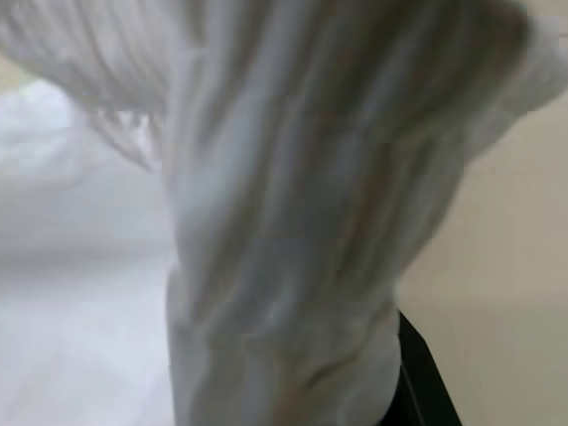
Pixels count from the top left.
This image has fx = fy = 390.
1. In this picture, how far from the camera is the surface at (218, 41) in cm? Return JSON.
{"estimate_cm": 6.3}
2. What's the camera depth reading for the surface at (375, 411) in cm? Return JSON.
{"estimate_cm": 6.9}
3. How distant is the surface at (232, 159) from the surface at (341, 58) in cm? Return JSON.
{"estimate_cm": 2.3}
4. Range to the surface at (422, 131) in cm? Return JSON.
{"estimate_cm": 6.0}
